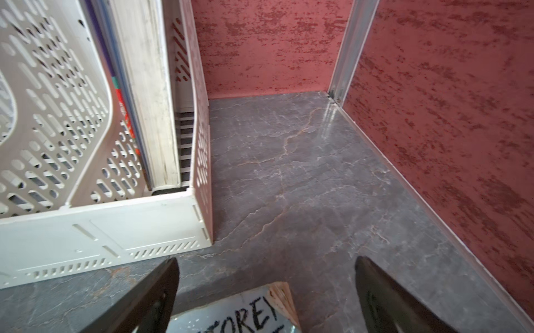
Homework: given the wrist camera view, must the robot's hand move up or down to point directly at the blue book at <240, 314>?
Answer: down
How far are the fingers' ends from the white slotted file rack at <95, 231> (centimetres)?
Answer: 13.4 centimeters
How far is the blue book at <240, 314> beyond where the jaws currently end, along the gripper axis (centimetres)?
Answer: 1.2 centimeters
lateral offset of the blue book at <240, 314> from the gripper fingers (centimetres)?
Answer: left: 1.7 centimeters
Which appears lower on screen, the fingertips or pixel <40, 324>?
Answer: pixel <40, 324>
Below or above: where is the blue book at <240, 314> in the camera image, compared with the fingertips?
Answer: below
